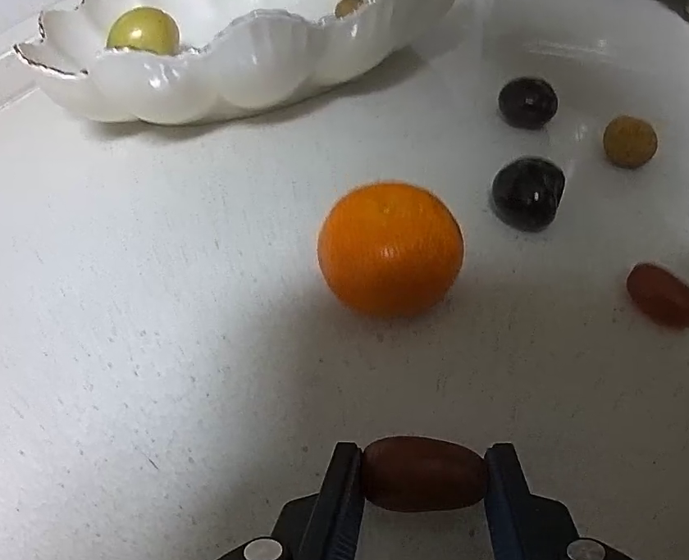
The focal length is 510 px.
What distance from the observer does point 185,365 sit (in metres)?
0.16

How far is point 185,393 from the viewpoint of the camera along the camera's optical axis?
0.511 feet

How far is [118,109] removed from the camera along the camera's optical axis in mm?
222

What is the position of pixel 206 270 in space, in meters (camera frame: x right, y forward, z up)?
(-0.053, 0.189, 0.004)

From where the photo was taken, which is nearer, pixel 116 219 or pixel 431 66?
pixel 116 219

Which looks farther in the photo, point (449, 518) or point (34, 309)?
point (34, 309)

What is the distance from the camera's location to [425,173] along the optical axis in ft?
0.70

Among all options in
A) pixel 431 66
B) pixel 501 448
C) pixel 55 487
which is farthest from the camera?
pixel 431 66

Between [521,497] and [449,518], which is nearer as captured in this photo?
[521,497]

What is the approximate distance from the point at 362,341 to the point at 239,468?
56 mm

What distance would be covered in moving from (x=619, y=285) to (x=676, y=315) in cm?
2.5

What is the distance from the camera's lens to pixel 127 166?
0.25 meters

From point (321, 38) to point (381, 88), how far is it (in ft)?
0.24

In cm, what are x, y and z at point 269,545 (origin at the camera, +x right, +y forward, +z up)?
(-1.4, 7.6, -4.4)

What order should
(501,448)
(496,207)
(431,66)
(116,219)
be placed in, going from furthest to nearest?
1. (431,66)
2. (116,219)
3. (496,207)
4. (501,448)

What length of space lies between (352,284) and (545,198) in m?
0.08

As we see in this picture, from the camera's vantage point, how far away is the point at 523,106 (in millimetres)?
220

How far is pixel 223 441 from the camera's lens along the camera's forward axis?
0.470 feet

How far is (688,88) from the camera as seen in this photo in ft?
0.87

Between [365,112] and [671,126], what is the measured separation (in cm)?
17.1

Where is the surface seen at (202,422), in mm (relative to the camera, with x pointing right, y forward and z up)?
(-45, 148, -43)

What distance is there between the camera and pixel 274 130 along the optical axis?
0.25 metres

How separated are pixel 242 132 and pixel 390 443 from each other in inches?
7.48
